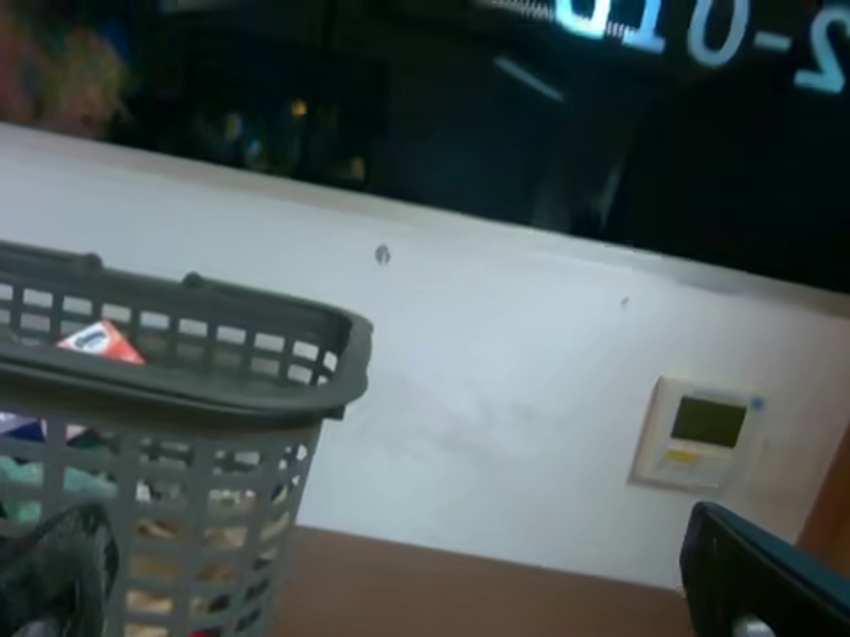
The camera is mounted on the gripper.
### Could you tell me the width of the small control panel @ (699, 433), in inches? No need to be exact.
About 5 in across.

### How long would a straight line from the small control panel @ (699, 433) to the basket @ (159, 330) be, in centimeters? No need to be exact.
roughly 59 cm

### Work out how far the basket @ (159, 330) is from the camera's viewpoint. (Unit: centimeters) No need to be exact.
Maybe 54 cm.

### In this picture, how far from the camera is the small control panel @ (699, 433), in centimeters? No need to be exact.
It's roughly 66 cm from the lens.

